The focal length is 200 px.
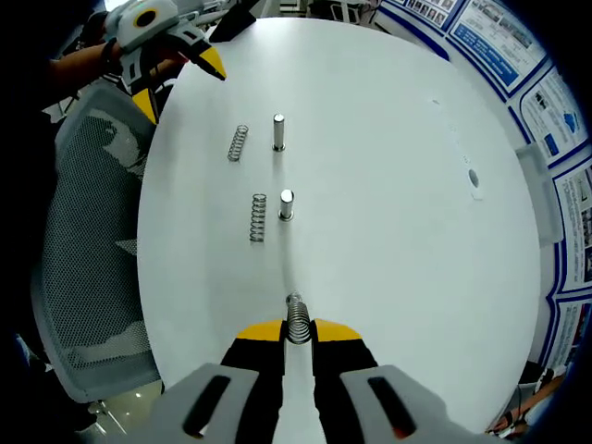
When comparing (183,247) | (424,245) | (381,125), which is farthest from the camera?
(381,125)

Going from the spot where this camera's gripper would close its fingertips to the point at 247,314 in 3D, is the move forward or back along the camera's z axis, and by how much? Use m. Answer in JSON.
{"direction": "forward", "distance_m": 0.067}

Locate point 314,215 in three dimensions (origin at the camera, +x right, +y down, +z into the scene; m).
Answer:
(0.017, -0.015, 0.222)

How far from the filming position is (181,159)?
0.731 feet

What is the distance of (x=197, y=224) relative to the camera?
20.7cm

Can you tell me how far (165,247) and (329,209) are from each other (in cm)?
20.6

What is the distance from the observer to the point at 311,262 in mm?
210

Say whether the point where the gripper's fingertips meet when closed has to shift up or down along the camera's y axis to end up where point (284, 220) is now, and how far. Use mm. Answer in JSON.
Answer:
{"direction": "up", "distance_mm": 70}

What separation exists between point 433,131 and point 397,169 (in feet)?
0.536

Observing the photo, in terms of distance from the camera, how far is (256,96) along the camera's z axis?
255 millimetres

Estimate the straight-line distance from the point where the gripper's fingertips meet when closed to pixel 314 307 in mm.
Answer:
80

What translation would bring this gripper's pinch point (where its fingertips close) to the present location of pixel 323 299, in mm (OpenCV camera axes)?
(22, 16, 78)

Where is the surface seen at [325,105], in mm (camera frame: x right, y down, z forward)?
(41, -192, 261)

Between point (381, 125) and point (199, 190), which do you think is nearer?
point (199, 190)

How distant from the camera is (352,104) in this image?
26.8 cm

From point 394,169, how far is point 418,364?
29.1 centimetres

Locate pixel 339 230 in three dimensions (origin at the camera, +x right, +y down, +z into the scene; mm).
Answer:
(47, 3, 221)

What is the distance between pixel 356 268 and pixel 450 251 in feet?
0.543

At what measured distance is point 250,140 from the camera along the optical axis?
0.236m

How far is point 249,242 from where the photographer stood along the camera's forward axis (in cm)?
20.9

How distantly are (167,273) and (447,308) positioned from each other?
38.6cm

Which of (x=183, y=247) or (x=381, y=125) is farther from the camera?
(x=381, y=125)

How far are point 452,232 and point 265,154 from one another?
30.2 centimetres

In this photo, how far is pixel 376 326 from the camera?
201mm

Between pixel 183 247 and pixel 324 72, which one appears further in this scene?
pixel 324 72

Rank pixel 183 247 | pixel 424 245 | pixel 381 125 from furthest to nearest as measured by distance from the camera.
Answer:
pixel 381 125 > pixel 424 245 > pixel 183 247

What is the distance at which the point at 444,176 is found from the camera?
0.851 ft
